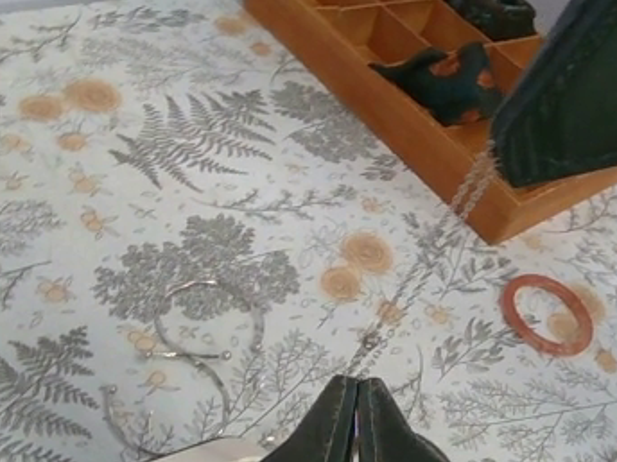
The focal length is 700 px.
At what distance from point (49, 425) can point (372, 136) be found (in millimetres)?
368

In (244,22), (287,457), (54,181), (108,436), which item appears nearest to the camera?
(287,457)

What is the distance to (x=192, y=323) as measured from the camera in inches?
16.79

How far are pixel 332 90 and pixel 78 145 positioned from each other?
0.779 feet

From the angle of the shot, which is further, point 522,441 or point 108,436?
point 522,441

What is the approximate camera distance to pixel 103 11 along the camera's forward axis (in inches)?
24.93

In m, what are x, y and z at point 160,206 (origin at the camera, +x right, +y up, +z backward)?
(-0.099, 0.015, -0.487)

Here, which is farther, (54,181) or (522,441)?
(54,181)

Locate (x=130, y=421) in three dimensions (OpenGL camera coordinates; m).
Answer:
(-0.095, -0.102, -0.370)

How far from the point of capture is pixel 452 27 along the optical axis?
72.5 cm

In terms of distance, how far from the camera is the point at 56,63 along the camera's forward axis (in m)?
0.565

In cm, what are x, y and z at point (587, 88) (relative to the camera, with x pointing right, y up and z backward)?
(5.2, 2.7, -12.9)

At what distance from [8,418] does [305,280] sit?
20.2cm

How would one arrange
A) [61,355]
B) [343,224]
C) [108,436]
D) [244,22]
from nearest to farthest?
[108,436] → [61,355] → [343,224] → [244,22]

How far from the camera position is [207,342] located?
1.371 feet

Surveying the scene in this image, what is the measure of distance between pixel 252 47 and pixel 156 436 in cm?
40.3

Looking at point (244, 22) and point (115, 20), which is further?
point (244, 22)

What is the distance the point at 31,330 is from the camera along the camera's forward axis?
0.394 meters

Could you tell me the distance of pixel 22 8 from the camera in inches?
23.96

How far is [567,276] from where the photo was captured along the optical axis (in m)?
0.557

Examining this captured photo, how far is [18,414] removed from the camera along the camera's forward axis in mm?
358

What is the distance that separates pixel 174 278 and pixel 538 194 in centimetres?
28.6

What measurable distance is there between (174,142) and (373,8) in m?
0.260
